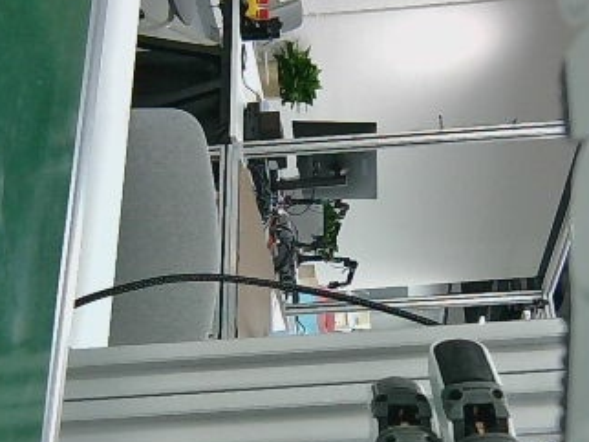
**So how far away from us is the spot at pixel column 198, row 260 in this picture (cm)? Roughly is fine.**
Maybe 150 centimetres.

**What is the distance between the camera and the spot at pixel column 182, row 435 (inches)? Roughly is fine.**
Roughly 18 inches.

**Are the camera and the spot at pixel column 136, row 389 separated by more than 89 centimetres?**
No.

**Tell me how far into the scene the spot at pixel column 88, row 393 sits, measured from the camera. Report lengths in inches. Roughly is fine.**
Around 18 inches.

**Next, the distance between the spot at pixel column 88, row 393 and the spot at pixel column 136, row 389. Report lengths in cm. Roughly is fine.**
That's roughly 3 centimetres.

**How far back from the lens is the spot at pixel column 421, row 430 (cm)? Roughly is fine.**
Estimated at 23 centimetres.

